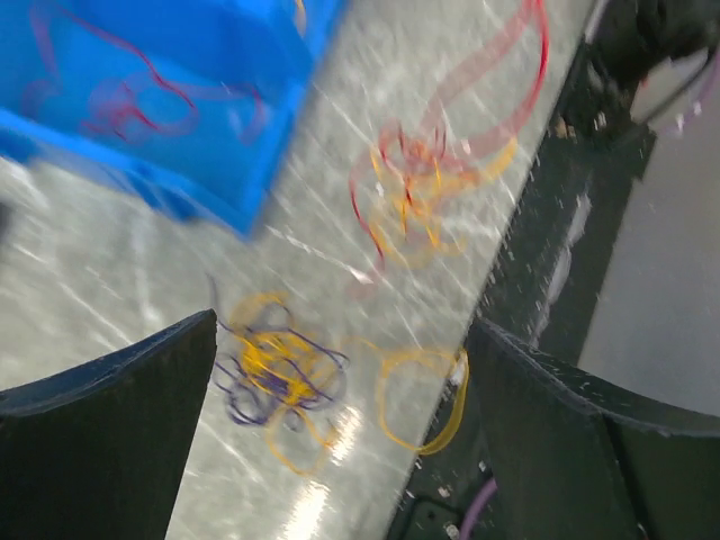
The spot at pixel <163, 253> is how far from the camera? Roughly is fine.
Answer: about 380 mm
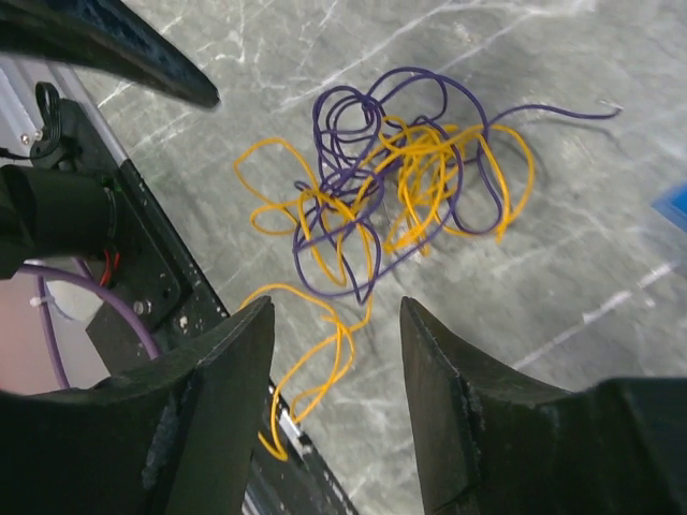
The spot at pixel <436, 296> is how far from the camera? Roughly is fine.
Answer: about 222 mm
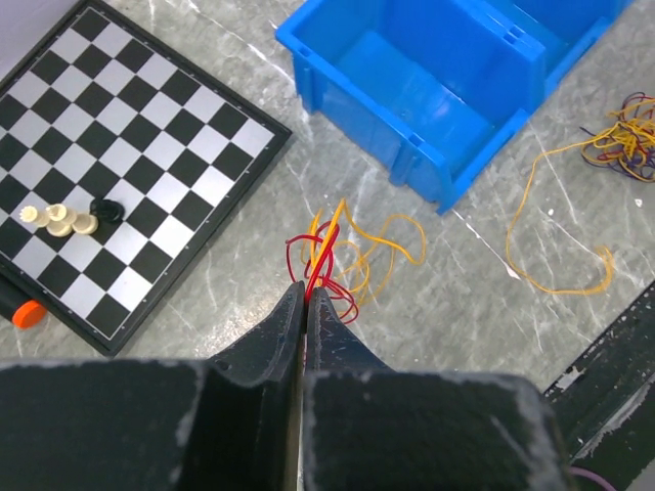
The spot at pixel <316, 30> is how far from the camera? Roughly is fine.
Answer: about 413 mm
